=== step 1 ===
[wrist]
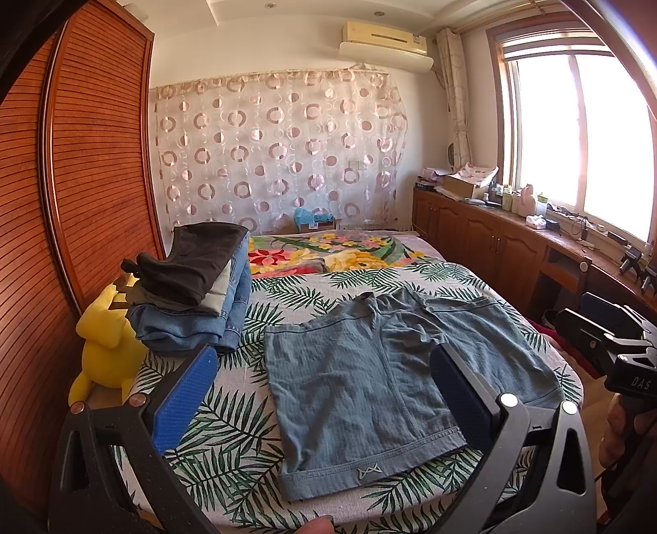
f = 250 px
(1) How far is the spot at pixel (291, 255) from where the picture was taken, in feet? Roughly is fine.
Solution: Approx. 4 feet.
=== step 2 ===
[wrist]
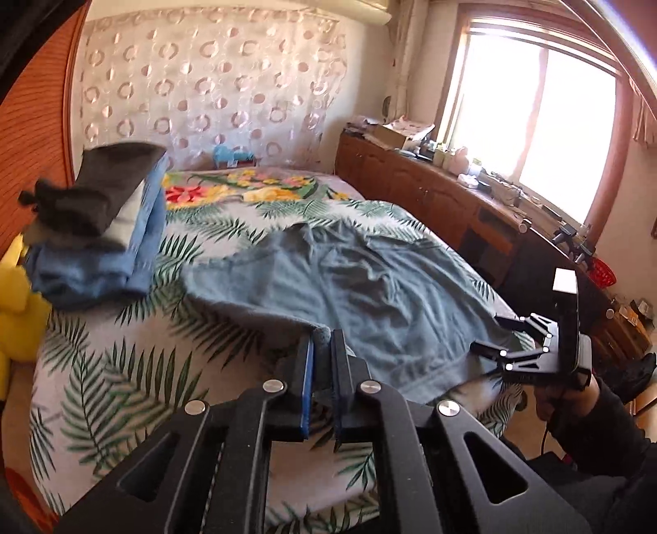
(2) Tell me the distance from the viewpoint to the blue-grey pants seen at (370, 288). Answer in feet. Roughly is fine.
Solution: Approx. 1 foot.
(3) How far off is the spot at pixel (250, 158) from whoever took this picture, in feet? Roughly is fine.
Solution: Approx. 6 feet.
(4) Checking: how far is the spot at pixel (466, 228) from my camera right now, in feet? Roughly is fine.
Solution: Approx. 4 feet.
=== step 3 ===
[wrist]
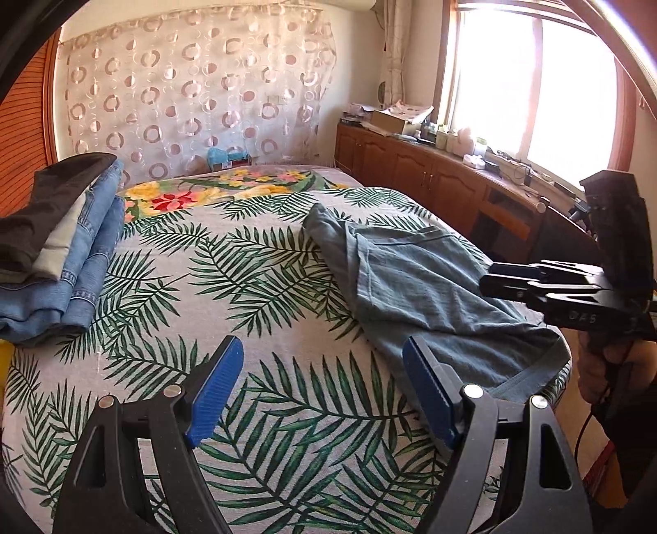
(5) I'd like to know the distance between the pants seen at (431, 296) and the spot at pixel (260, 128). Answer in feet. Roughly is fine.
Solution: Approx. 7 feet.
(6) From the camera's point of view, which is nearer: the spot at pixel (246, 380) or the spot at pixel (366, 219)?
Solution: The spot at pixel (246, 380).
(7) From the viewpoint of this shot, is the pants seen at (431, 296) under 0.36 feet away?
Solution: No.
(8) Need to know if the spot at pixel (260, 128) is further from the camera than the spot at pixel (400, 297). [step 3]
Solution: Yes.
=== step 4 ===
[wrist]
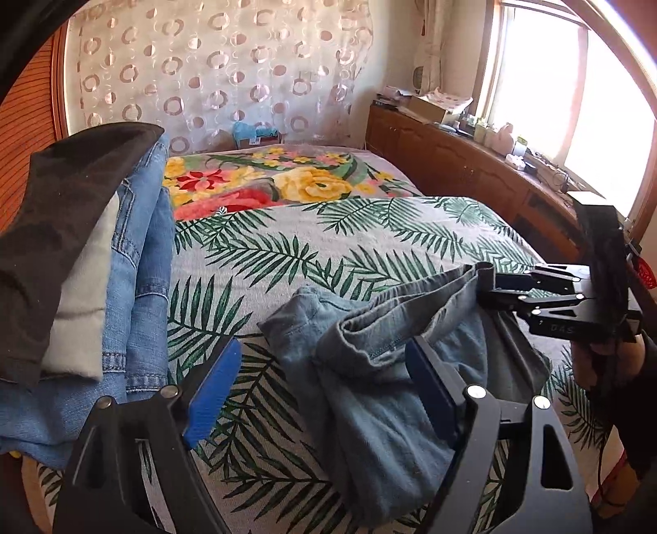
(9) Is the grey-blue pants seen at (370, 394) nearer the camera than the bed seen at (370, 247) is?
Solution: Yes.
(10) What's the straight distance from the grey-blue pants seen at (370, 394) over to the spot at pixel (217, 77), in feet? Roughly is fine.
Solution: Approx. 6 feet.
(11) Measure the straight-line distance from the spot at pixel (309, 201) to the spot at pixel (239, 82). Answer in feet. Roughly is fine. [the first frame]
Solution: Approx. 4 feet.
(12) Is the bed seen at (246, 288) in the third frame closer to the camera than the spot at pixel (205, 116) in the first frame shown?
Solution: Yes.
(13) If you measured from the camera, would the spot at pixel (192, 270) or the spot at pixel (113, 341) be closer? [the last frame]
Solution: The spot at pixel (113, 341).
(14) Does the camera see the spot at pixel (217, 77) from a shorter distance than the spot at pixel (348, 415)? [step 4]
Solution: No.
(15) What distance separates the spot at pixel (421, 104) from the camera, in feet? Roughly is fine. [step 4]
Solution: Approx. 5 feet.
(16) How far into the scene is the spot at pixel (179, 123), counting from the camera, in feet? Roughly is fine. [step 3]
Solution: Approx. 5 feet.
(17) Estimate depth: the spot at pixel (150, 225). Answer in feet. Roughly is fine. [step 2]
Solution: Approx. 1 foot.
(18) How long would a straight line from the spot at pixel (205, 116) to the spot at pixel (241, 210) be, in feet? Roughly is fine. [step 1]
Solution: Approx. 3 feet.
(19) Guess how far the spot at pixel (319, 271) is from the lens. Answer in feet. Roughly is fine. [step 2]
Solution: Approx. 1 foot.
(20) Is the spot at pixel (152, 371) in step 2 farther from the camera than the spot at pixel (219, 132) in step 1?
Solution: No.
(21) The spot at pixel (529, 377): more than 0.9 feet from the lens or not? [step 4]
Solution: No.
